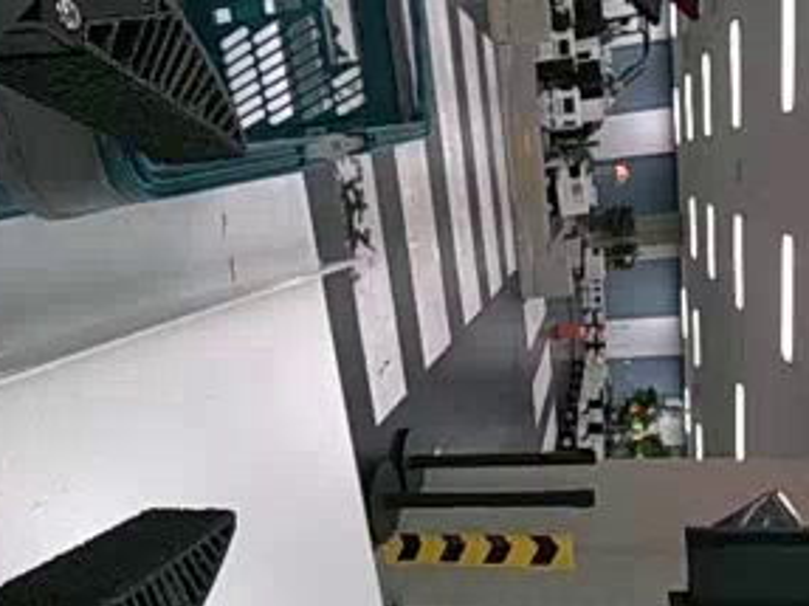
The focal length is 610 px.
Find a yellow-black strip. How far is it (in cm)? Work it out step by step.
Position in the image: (472, 551)
Endpoints: (387, 552), (573, 552)
Size in the image = 573 - 387 = 186 px
True size ≈ 77.0 cm
Distance = focal length · true size / size in the image = 610 · 77.0 / 186 = 252.5 cm
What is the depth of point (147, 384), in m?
0.37
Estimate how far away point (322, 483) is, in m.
0.58
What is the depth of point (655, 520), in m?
2.51
